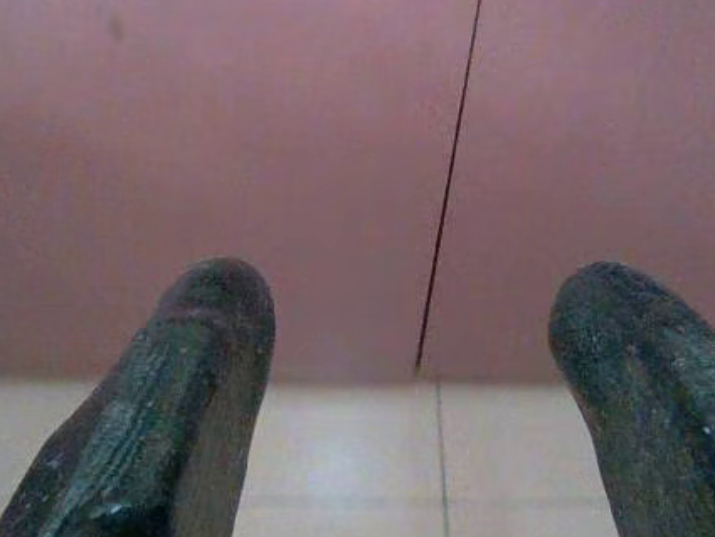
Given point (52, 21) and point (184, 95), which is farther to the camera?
point (184, 95)

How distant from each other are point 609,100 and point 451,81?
4.38 inches

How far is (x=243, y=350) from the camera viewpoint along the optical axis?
0.261 feet

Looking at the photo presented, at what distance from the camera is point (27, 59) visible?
1.421 feet

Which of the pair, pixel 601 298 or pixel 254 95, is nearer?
pixel 601 298

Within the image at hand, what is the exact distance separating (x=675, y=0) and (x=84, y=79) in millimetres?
375

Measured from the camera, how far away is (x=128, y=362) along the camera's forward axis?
0.072 metres

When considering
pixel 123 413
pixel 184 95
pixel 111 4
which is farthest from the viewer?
pixel 184 95

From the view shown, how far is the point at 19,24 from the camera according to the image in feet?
1.345

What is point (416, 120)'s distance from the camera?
47.9 centimetres

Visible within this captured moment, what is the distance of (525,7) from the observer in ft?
1.315

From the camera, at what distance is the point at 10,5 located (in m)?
0.400

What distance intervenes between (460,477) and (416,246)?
348 millimetres

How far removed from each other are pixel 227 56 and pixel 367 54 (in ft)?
0.293

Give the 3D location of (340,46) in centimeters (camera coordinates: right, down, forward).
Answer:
(-1.1, -14.2, 42.5)

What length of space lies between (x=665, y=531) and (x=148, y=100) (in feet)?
1.475

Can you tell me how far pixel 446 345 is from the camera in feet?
2.556

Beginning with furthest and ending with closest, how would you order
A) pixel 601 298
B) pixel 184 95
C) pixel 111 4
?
pixel 184 95, pixel 111 4, pixel 601 298

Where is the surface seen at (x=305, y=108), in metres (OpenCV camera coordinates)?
(-0.037, -0.112, 0.468)

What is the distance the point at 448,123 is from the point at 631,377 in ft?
1.379

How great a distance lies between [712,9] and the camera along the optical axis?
1.301 feet

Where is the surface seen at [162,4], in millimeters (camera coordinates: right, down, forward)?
(-116, -158, 397)

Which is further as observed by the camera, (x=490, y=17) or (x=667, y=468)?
(x=490, y=17)
